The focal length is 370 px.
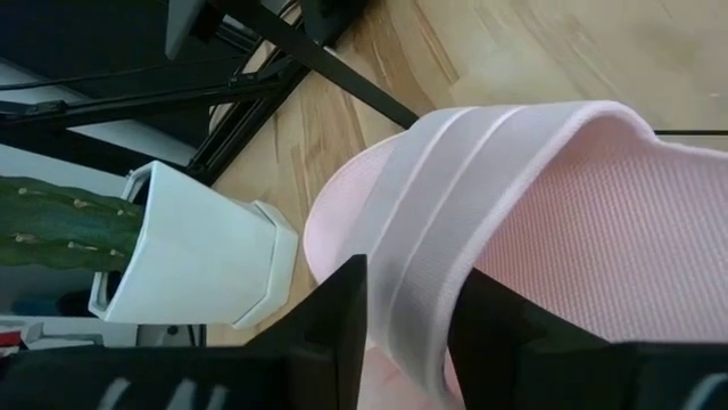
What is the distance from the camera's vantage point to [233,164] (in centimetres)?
52.7

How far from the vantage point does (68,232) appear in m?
0.264

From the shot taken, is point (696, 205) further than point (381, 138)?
No

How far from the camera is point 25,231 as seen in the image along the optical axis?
249 mm

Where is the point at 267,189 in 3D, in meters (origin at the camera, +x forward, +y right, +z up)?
(0.435, -0.121, 0.019)

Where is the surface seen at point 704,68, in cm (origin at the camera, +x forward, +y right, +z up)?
(16.8, 15.4, 6.3)

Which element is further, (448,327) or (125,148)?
(125,148)

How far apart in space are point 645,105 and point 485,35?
12.2cm

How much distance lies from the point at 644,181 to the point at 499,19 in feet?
0.599

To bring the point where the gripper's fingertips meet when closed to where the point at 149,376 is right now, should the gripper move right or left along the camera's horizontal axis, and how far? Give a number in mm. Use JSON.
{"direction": "left", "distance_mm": 31}

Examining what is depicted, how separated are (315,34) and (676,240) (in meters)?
0.373

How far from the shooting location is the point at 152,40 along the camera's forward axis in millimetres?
2530

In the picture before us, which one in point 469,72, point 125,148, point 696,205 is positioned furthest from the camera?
point 125,148

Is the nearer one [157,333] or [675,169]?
[675,169]

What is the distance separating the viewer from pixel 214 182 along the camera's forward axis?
0.559 meters

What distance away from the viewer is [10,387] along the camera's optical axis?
0.115ft

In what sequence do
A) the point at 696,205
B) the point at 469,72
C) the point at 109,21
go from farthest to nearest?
the point at 109,21 → the point at 469,72 → the point at 696,205

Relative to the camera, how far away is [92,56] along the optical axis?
2.389 metres

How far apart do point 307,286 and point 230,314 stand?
0.253 feet

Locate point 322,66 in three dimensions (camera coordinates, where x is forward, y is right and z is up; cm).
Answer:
(15.9, -2.1, 6.0)

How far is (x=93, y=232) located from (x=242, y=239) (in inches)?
4.25

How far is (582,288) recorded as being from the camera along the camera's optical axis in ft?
0.453

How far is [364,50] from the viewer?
36.7 cm

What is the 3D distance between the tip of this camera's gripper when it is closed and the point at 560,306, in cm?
7.5

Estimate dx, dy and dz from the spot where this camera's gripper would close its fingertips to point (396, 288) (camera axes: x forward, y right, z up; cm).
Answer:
(0.1, -0.3, -0.6)

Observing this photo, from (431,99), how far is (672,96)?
150 mm

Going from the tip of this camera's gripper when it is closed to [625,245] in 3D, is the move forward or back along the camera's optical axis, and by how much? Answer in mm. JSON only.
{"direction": "forward", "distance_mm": 20}
